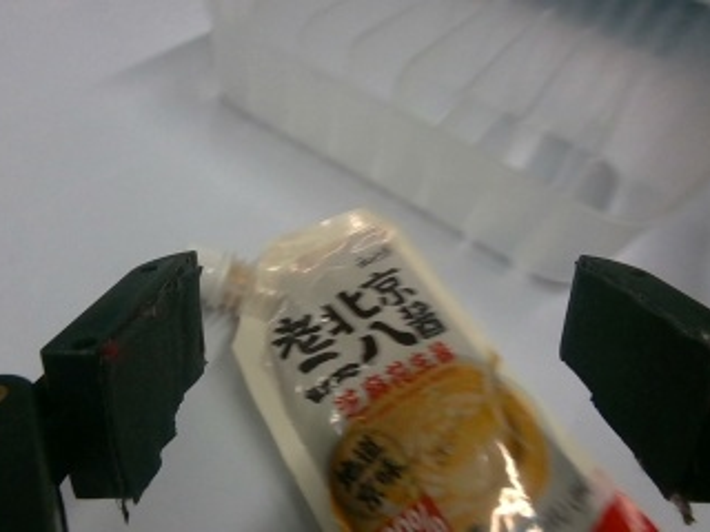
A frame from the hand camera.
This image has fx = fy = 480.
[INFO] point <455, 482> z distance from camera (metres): 0.14
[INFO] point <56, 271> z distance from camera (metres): 0.18
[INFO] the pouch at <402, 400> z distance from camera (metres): 0.15
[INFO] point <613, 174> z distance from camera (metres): 0.29
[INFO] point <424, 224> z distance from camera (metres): 0.23
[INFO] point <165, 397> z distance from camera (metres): 0.08
